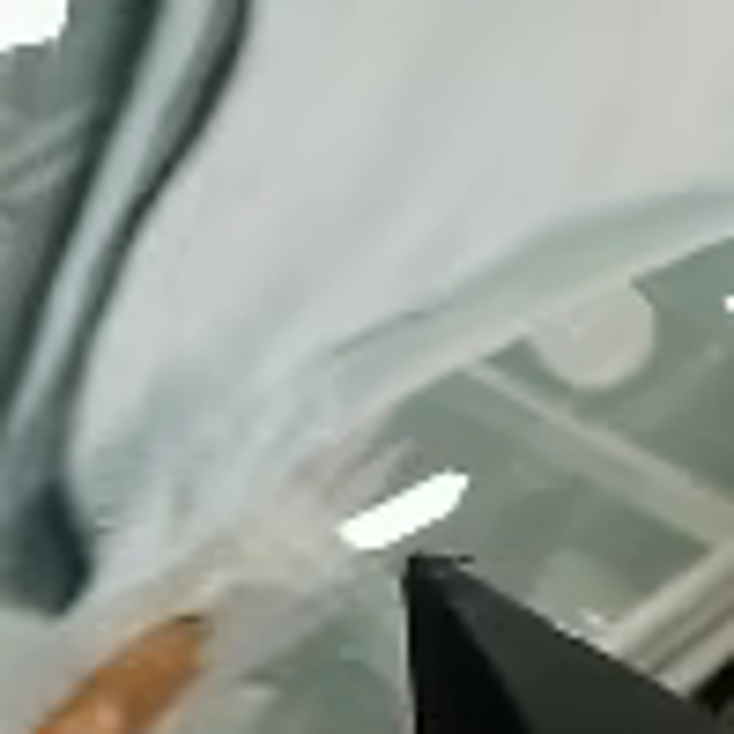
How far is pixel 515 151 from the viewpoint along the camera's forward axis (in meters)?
0.25

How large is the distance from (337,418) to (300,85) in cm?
7.6

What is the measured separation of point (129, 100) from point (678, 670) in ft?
1.55

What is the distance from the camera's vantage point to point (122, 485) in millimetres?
222

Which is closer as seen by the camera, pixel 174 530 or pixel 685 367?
pixel 174 530

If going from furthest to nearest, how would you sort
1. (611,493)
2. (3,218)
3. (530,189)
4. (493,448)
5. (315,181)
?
1. (611,493)
2. (493,448)
3. (530,189)
4. (315,181)
5. (3,218)

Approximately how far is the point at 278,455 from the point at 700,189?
4.33 inches

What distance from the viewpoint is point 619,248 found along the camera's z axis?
1.019ft

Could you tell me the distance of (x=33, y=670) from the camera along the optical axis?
0.24m

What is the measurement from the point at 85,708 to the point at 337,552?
57 millimetres

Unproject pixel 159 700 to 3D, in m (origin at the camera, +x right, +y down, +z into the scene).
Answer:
(-0.033, 0.053, 0.281)

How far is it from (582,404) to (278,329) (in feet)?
0.45

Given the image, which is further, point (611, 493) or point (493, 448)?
point (611, 493)

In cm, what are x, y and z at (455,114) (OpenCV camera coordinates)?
(1.1, -3.2, 23.0)

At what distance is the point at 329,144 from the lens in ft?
0.68

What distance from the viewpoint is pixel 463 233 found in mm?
255

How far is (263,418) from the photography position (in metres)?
0.24

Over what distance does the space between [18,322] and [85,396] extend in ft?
0.07

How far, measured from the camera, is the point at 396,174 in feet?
0.74

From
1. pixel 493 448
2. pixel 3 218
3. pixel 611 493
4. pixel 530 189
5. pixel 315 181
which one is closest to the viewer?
pixel 3 218

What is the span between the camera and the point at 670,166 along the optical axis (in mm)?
304

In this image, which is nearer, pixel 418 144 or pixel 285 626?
pixel 418 144

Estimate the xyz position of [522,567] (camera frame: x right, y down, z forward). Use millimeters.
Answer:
(34, 44, 398)
